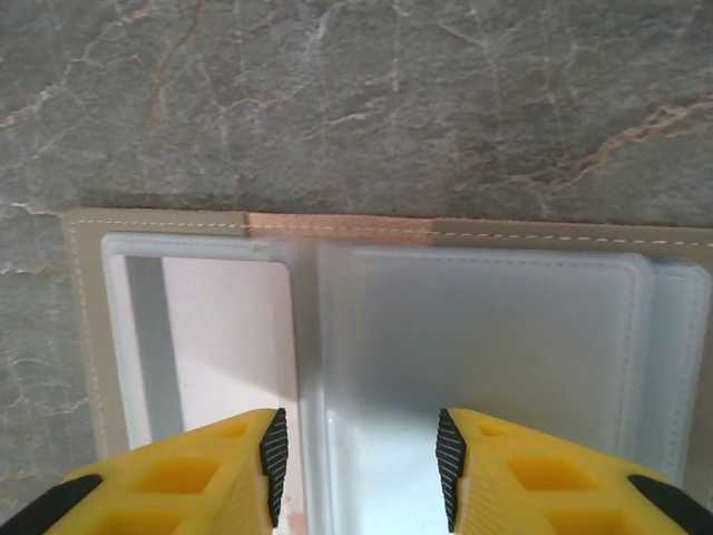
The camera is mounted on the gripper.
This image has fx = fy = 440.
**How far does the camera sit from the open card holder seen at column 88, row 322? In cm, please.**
Maybe 13.4cm.

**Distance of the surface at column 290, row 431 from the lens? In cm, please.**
Roughly 11.1cm from the viewpoint.

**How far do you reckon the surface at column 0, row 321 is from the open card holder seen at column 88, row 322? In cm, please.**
Around 4.1cm, point to point.

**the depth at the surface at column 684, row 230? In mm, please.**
78mm from the camera.

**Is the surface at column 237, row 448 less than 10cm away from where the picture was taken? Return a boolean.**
True

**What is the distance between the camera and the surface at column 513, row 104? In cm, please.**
It's 8.3cm away.

